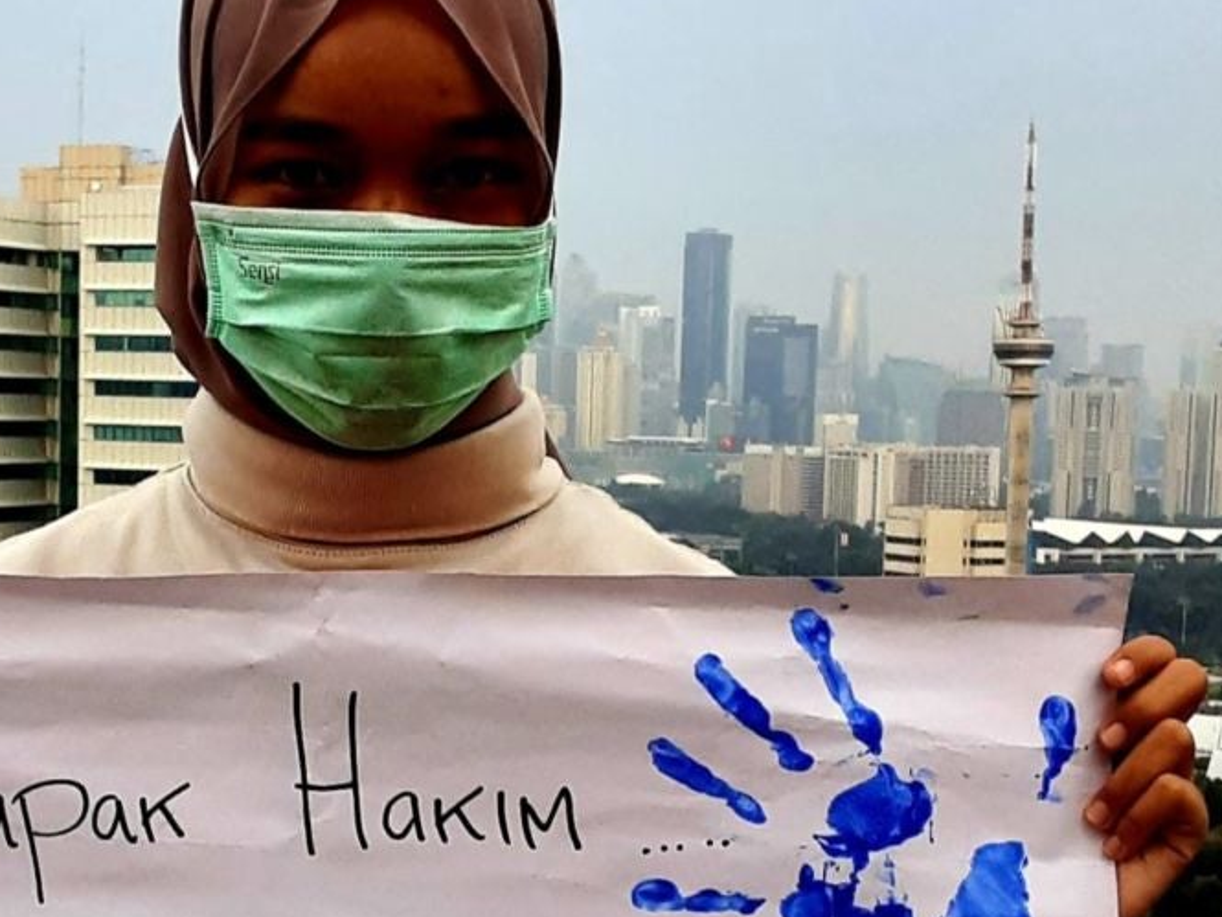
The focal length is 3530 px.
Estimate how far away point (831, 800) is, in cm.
142.4
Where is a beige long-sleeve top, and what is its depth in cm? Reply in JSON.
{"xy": [350, 511], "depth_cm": 144.3}
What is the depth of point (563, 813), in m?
1.43
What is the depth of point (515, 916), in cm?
142.4
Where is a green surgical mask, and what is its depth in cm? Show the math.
Location: (372, 315)
Opposite edges: (208, 302), (544, 326)
Size in pixels = √((544 − 208)² + (326 − 302)²) = 337 px
Real size ≈ 13.6 cm
Distance from the camera = focal length × real size / size in pixels = 3530 × 13.6 / 337 = 142.5 cm
